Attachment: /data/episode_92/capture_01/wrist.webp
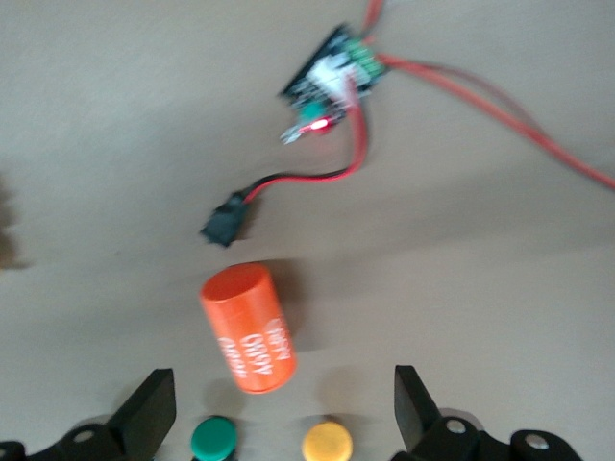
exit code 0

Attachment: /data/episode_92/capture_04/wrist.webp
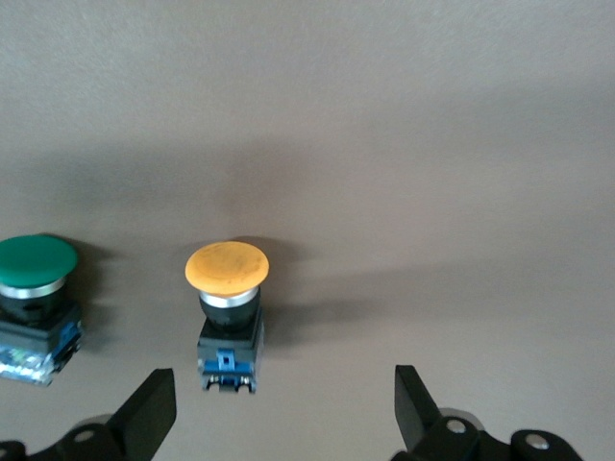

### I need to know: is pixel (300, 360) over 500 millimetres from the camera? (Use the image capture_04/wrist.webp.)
no

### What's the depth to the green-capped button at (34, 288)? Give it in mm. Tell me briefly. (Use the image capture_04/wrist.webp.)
Close to 179 millimetres.

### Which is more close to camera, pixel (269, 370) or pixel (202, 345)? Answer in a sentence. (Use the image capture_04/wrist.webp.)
That's pixel (202, 345).

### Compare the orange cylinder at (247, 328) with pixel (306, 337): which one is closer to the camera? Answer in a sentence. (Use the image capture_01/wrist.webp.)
The orange cylinder at (247, 328) is closer to the camera.

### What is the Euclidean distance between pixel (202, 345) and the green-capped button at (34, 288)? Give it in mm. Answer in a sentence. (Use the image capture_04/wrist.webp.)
They're about 86 millimetres apart.

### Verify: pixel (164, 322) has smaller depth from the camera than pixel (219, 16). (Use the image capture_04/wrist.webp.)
no

